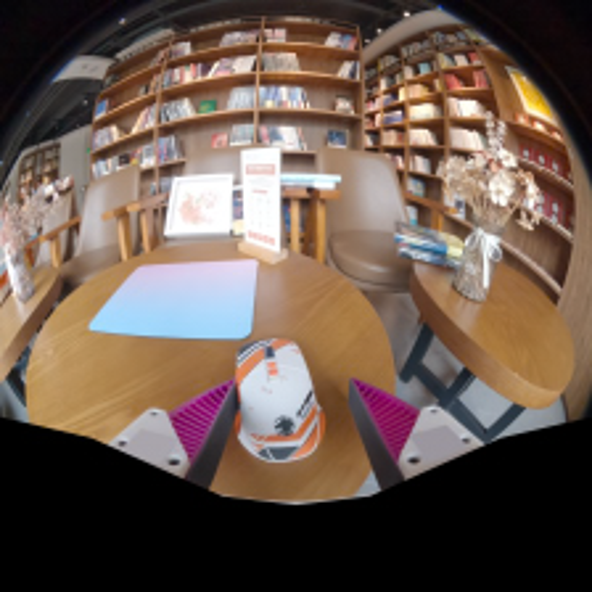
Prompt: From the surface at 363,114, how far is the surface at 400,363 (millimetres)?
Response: 1870 millimetres

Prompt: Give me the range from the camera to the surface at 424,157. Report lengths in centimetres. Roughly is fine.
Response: 218 centimetres

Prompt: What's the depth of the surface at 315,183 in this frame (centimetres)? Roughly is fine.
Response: 67 centimetres

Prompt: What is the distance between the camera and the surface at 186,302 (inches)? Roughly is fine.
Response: 12 inches

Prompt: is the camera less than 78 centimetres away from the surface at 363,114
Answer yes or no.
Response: no

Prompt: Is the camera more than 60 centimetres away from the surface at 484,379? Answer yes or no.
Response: no

